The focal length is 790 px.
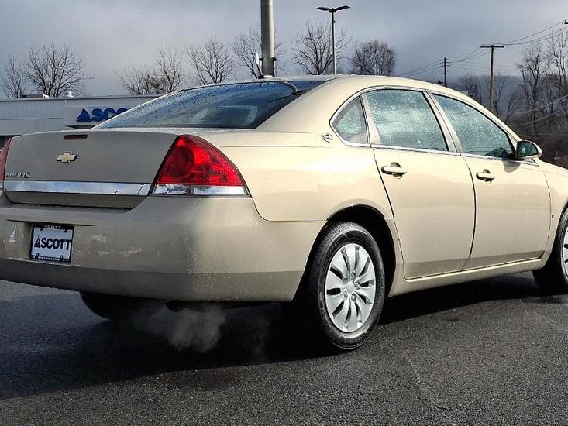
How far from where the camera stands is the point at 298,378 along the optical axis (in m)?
3.82

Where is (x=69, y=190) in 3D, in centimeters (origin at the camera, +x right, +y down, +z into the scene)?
(-109, -12, 401)

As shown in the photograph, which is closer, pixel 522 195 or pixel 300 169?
pixel 300 169

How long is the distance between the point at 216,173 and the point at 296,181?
0.45m

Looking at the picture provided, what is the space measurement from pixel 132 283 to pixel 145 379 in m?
0.48

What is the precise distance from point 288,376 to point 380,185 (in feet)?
4.06

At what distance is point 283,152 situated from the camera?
398 cm

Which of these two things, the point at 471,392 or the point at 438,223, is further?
the point at 438,223

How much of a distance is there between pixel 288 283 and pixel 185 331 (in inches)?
44.0

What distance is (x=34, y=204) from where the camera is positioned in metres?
4.19

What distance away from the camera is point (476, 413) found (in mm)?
3290

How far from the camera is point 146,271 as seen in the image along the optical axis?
12.1 ft

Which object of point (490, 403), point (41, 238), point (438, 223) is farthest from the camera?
point (438, 223)

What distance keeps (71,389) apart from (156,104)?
2.12 metres

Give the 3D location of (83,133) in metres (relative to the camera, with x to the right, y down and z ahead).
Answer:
(-1.05, -0.41, 4.10)

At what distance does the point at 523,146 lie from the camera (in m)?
5.75

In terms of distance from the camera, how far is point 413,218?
4638 millimetres

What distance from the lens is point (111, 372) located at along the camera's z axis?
3935 mm

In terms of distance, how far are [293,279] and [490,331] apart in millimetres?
1625

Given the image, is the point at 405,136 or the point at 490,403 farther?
the point at 405,136

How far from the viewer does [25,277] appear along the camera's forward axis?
4.09 meters

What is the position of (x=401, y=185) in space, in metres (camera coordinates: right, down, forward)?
(0.68, -0.16, 4.57)

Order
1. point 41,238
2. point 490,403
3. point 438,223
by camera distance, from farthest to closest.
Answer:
point 438,223 → point 41,238 → point 490,403
